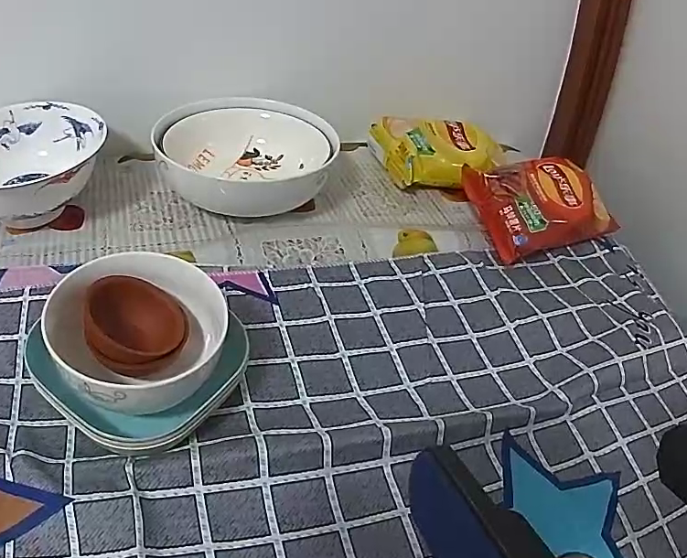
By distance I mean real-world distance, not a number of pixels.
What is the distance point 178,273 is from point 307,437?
0.148 meters

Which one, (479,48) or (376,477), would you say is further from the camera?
(479,48)

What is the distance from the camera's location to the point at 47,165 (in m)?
0.554

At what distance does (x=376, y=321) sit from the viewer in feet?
1.601

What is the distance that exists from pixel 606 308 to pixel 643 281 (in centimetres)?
11.2

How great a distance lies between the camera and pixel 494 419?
414 millimetres

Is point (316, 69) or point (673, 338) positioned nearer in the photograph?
point (673, 338)

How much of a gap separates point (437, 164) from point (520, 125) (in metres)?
0.283

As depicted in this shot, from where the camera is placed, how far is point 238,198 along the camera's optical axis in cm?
51.6

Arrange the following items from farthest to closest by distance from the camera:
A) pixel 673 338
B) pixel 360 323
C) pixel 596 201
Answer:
pixel 596 201, pixel 673 338, pixel 360 323

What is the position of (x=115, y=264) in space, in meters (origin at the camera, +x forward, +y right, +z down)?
(0.384, -0.164, -0.011)

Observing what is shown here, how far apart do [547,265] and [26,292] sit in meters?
0.533

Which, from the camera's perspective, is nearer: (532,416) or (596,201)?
(532,416)

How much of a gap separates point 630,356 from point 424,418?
0.240 meters

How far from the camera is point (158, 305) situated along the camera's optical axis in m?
0.381

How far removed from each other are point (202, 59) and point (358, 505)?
1.667ft

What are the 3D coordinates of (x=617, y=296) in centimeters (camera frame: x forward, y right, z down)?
(58.2, 31.4, 1.7)

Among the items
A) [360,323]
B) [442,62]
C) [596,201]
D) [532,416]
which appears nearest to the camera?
[532,416]

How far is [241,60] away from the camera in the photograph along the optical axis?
2.054 feet

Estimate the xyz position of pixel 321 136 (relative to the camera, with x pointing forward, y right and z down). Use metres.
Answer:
(0.615, -0.021, -0.157)

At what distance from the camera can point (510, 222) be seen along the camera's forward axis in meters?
0.578

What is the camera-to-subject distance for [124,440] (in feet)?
1.043

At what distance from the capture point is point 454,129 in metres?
0.704
